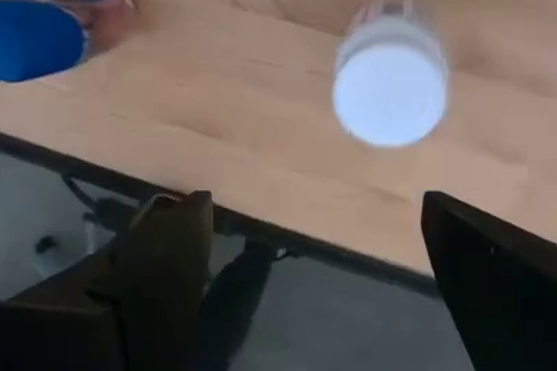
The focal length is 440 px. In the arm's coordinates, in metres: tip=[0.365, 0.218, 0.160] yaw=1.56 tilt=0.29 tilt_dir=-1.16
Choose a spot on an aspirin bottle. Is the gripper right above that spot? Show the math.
Aspirin bottle: at (391, 93)
Where the gripper would land: (357, 94)
Gap right in the image ≈ 0.013 m
Gap up in the image ≈ 0.001 m
Image right, in the arm's axes = (cos(yaw), sin(yaw)) = (cos(1.56), sin(1.56)) = (0.011, 1.000)
Image up, in the arm's axes = (-sin(yaw), cos(yaw)) = (-1.000, 0.011)
Move = gap right · image right + gap up · image up = 0.013 · (0.011, 1.000) + 0.001 · (-1.000, 0.011) = (-0.001, 0.013) m
Target = tip + move = (0.365, 0.218) + (-0.001, 0.013) = (0.364, 0.231) m
Distance to move = √((-0.001)² + 0.013²) = 0.013 m
Lined up (within 0.02 m)? 0.013 < 0.02, so yes
